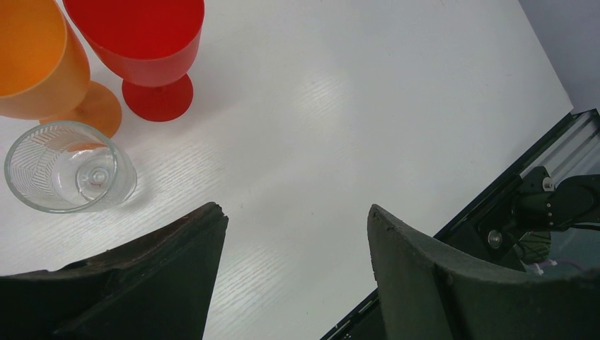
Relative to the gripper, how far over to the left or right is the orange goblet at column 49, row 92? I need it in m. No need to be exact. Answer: Left: 0.15m.
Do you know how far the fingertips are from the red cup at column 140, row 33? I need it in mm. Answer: 166mm.
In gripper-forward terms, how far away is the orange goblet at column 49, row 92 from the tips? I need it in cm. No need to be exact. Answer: 7cm.
